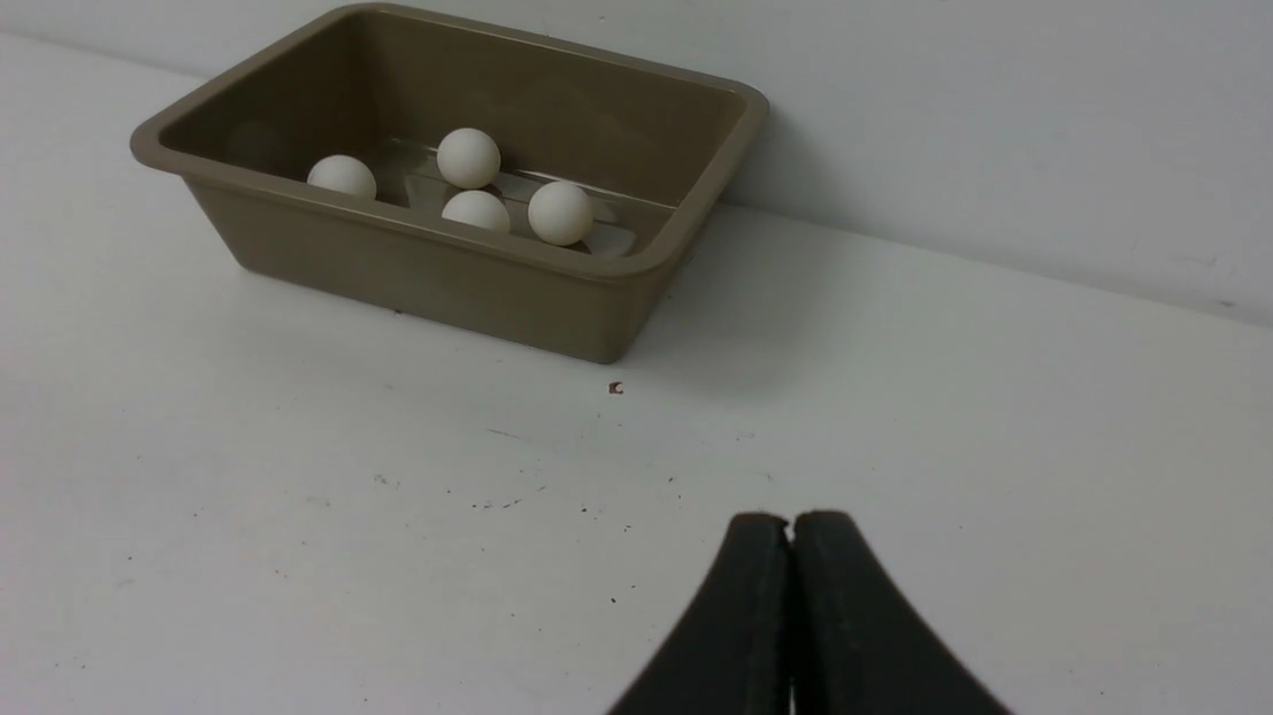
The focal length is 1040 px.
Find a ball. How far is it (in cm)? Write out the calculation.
Position in the image: (467, 155)
Opposite edges: (436, 158), (500, 158)
Size in the image = 500 - 436 = 64 px
Real size ≈ 4.0 cm
Distance = focal length · real size / size in the image = 1040 · 4.0 / 64 = 65.0 cm
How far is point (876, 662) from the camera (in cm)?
8.3
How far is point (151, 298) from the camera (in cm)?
59.1
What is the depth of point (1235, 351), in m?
0.65
